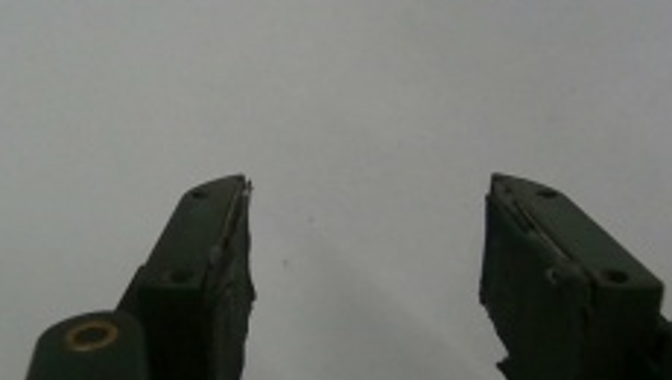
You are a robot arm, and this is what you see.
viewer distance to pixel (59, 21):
21 cm
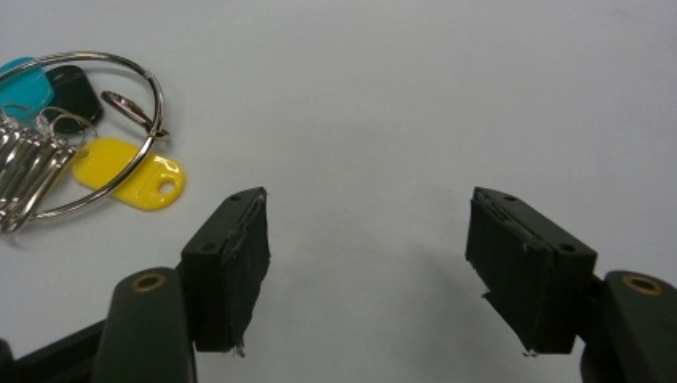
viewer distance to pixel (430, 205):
13 cm
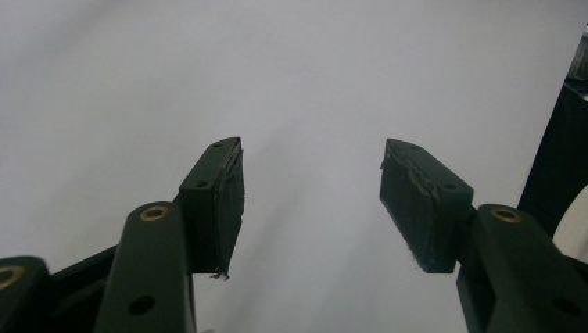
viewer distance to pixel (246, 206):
17 cm
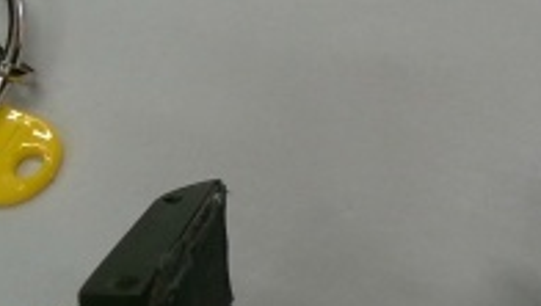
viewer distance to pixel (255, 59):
15 cm
